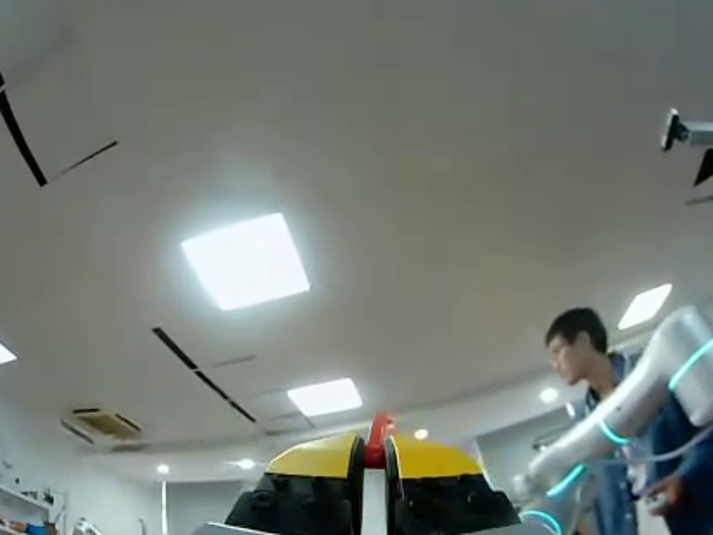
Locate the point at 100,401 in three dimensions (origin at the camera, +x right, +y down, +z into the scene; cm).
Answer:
(-260.3, 130.5, 284.6)

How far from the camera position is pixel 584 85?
4.773 feet

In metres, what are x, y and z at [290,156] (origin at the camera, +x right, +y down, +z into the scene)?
(-0.304, -0.510, 1.606)

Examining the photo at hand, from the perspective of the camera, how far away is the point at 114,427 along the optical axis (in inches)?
128.24

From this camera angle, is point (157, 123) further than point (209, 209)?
No

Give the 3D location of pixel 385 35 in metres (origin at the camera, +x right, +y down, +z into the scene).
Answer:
(0.103, -0.937, 1.256)

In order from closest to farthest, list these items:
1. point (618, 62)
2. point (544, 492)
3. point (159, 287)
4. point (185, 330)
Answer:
point (544, 492) < point (618, 62) < point (159, 287) < point (185, 330)

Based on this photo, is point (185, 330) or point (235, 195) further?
point (185, 330)

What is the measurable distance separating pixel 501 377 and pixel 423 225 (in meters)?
2.554

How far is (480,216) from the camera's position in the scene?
2.041 metres

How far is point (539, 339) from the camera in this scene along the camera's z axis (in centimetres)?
326.7

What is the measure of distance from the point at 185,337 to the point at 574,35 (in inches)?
116.99

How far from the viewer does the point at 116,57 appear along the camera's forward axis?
1.085 meters

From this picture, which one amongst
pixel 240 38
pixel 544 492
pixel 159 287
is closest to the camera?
pixel 544 492

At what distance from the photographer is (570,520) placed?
19.17 inches

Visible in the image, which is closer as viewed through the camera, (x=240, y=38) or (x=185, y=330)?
(x=240, y=38)

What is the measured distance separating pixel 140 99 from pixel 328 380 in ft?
8.489

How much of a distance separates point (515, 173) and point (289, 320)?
1693 millimetres

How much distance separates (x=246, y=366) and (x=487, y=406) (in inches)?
114.98

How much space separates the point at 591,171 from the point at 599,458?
1939 millimetres

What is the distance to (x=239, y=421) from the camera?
343.4 centimetres

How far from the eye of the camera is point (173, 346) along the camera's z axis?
2423mm

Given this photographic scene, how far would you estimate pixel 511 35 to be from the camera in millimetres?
1270
